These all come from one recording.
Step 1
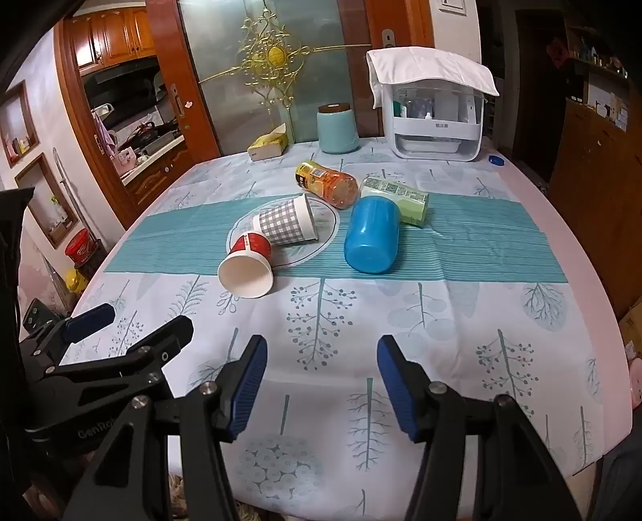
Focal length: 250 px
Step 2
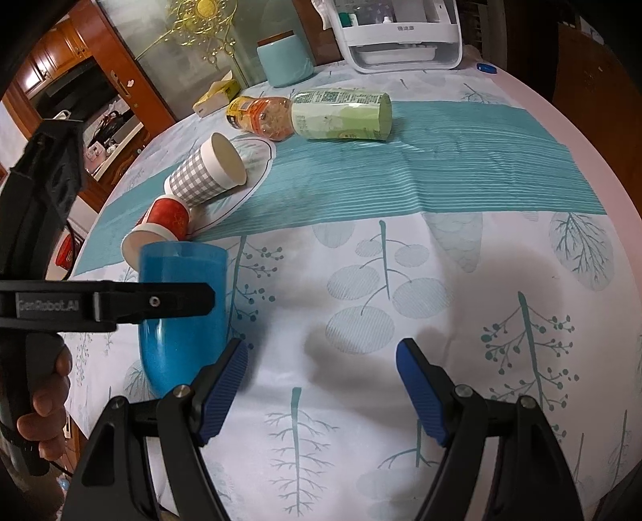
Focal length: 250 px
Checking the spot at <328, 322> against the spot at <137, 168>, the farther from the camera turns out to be the spot at <137, 168>.
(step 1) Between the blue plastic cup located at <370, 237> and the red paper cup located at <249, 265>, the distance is 154mm.
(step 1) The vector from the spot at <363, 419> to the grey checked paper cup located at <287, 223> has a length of 268mm.
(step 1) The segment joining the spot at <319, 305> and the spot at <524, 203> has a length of 496mm.
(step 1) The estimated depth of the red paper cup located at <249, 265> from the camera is 298mm.
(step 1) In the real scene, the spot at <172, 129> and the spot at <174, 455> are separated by 2237mm, point to point.
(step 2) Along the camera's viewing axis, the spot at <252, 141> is 323mm out.
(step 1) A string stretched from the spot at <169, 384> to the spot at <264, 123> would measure 846mm.
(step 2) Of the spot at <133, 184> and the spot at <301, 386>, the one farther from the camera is the spot at <133, 184>.
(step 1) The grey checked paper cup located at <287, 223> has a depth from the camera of 342mm.
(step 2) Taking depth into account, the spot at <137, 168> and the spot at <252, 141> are 492mm apart.
